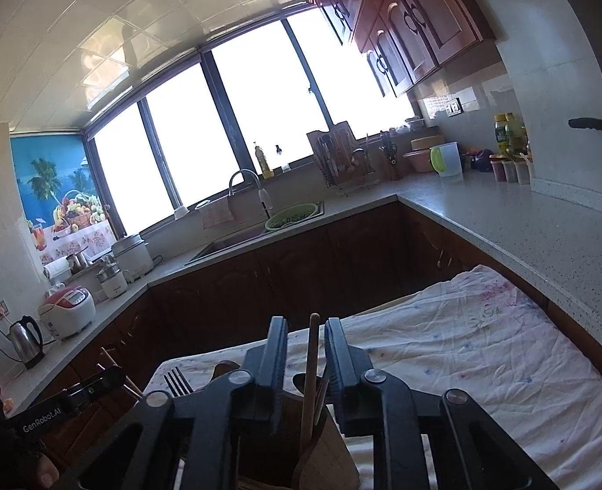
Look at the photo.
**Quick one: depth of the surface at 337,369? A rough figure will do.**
Roughly 3 inches from the viewpoint.

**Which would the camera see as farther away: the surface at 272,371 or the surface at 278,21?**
Farther: the surface at 278,21

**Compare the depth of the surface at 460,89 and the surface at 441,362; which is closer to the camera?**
The nearer one is the surface at 441,362.

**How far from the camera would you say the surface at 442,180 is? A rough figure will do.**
Around 41 inches.

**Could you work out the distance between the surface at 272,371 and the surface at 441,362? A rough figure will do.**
I'd say 13 inches.

